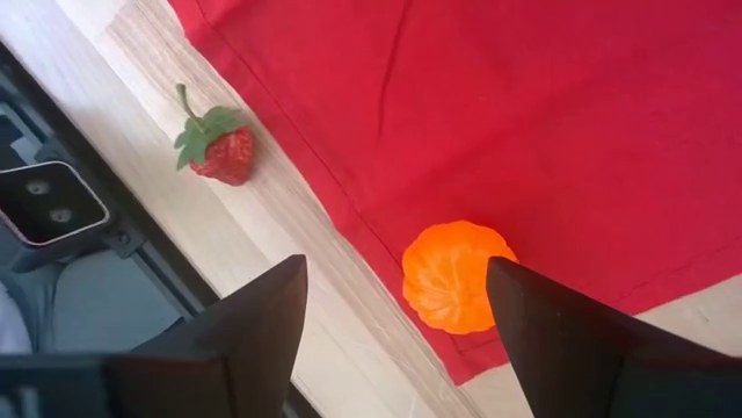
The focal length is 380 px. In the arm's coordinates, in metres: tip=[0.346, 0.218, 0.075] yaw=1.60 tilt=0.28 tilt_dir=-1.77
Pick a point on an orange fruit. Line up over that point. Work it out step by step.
Orange fruit: at (455, 276)
Where the gripper would land: (436, 199)
Error right in the image ≈ 0.012 m
Error up in the image ≈ -0.023 m
Image right, in the arm's axes = (cos(yaw), sin(yaw)) = (cos(1.60), sin(1.60)) = (-0.029, 1.000)
Image up, in the arm's axes = (-sin(yaw), cos(yaw)) = (-1.000, -0.029)
Move = error right × image right + error up × image up = 0.012 × (-0.029, 1.000) + (-0.023) × (-1.000, -0.029) = (0.023, 0.013) m
Target = tip + move = (0.346, 0.218) + (0.023, 0.013) = (0.369, 0.231) m
Distance to move = √(0.023² + 0.013²) = 0.026 m
Lined up before moving (within 0.02 m)? 0.026 ≥ 0.02, so no
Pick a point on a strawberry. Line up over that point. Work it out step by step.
Strawberry: at (222, 152)
Where the gripper would land: (436, 199)
Error right in the image ≈ -0.097 m
Error up in the image ≈ 0.023 m
Image right, in the arm's axes = (cos(yaw), sin(yaw)) = (cos(1.60), sin(1.60)) = (-0.029, 1.000)
Image up, in the arm's axes = (-sin(yaw), cos(yaw)) = (-1.000, -0.029)
Move = error right × image right + error up × image up = -0.097 × (-0.029, 1.000) + 0.023 × (-1.000, -0.029) = (-0.020, -0.098) m
Target = tip + move = (0.346, 0.218) + (-0.020, -0.098) = (0.326, 0.120) m
Distance to move = √((-0.020)² + (-0.098)²) = 0.100 m
Lined up before moving (within 0.02 m)? 0.100 ≥ 0.02, so no
